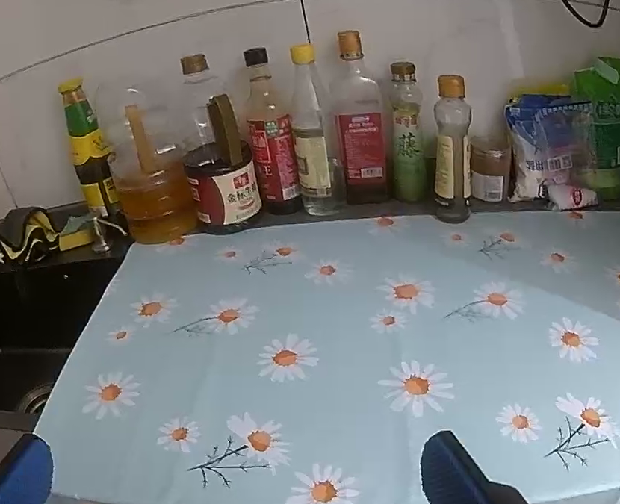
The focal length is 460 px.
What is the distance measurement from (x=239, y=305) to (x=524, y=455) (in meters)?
0.348

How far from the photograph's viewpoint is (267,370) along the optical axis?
43.5 centimetres

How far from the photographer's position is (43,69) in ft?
2.033

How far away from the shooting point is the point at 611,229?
0.580 meters

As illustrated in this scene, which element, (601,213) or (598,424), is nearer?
(598,424)

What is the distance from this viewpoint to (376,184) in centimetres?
67.4

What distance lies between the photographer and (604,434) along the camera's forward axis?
0.325 meters

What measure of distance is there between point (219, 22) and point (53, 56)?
10.94 inches

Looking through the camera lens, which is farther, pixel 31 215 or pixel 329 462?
pixel 31 215

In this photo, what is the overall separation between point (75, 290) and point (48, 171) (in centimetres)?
23.4

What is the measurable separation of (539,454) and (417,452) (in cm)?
10.9

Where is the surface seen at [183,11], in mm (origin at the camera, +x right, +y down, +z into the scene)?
(-166, -356, 585)

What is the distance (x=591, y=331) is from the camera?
1.396 feet

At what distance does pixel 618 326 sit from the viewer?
426 millimetres

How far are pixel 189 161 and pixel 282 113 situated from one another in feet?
0.484

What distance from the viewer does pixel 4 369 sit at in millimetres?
729

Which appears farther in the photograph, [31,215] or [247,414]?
[31,215]

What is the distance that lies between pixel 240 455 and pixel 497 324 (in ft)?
0.957

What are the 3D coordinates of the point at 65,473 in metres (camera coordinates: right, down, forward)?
(-0.221, 0.201, 0.341)

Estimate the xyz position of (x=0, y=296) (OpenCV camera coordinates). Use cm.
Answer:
(-56.3, 6.7, 70.1)

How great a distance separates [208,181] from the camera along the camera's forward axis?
2.026 feet

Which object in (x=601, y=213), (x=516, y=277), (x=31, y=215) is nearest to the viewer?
(x=516, y=277)

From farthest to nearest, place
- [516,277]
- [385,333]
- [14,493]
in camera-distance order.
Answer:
[516,277] > [385,333] > [14,493]
